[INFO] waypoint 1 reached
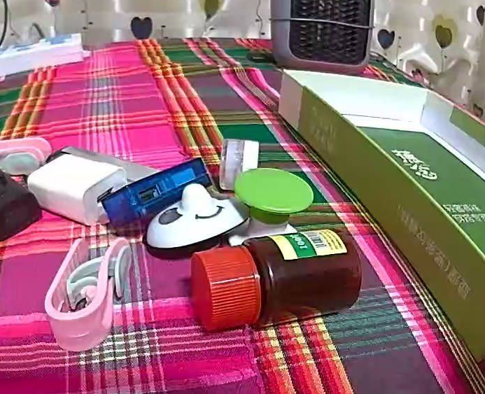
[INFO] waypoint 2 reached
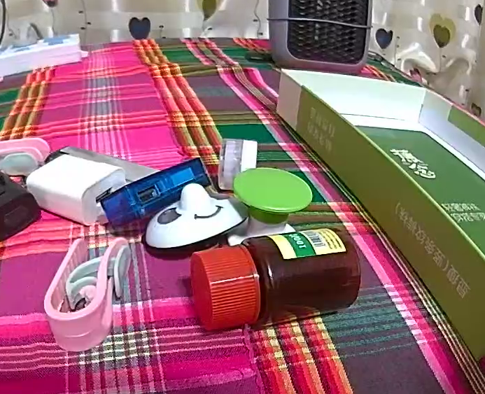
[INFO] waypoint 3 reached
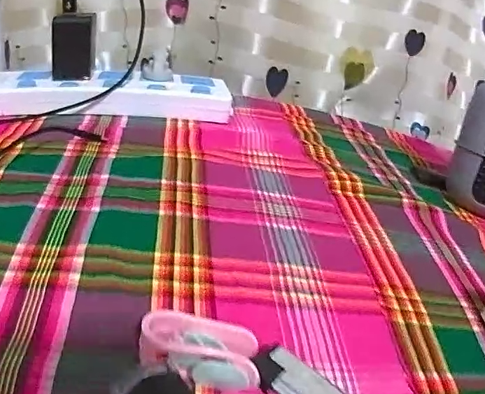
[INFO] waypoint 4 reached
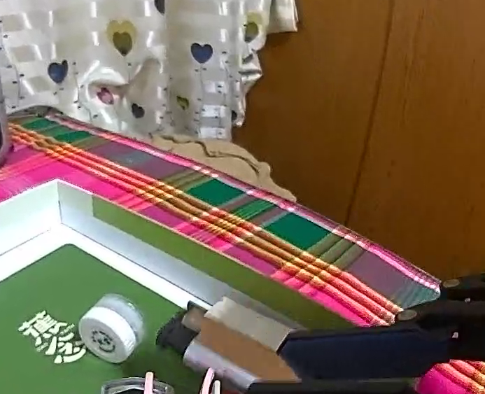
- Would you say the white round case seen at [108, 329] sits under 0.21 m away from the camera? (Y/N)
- Y
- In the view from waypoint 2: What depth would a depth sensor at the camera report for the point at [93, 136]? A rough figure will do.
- Along the camera's viewing axis, the point at [93, 136] is 0.29 m out.
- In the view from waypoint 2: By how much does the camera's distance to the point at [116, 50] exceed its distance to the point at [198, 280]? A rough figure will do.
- The depth of the point at [116, 50] exceeds that of the point at [198, 280] by 0.39 m.
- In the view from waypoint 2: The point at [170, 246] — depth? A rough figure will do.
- The distance between the camera and the point at [170, 246] comes out to 0.17 m.
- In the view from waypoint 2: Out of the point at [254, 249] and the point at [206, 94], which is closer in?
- In the depth comparison of the point at [254, 249] and the point at [206, 94], the closer one is the point at [254, 249].
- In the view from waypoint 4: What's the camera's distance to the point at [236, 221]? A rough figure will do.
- The point at [236, 221] sits 0.31 m from the camera.
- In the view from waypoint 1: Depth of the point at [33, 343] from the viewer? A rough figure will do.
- The point at [33, 343] is at a depth of 0.13 m.
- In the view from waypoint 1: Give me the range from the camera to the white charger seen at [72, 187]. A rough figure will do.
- As far as I can tell, the white charger seen at [72, 187] is 0.19 m from the camera.
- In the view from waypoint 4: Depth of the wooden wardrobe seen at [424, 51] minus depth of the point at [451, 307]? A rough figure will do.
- From the camera, the wooden wardrobe seen at [424, 51] is more distant than the point at [451, 307] by 0.66 m.
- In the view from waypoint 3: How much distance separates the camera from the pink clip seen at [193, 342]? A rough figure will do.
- The pink clip seen at [193, 342] has a depth from the camera of 0.16 m.
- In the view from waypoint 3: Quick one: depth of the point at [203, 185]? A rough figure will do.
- The range from the camera to the point at [203, 185] is 0.30 m.
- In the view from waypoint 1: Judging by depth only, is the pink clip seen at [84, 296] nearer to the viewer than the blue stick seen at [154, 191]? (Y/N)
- Y
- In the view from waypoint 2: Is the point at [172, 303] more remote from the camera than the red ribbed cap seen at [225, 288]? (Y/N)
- Y
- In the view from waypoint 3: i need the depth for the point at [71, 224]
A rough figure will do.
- In camera coordinates, the point at [71, 224] has a depth of 0.23 m.
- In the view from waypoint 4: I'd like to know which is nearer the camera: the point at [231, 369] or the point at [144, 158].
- Of the two, the point at [231, 369] and the point at [144, 158], the one nearest the camera is the point at [231, 369].
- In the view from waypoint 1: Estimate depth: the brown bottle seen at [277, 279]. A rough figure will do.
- Looking through the camera, the brown bottle seen at [277, 279] is about 0.14 m away.
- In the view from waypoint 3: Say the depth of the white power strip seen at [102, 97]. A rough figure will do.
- The z-distance from the camera to the white power strip seen at [102, 97] is 0.38 m.
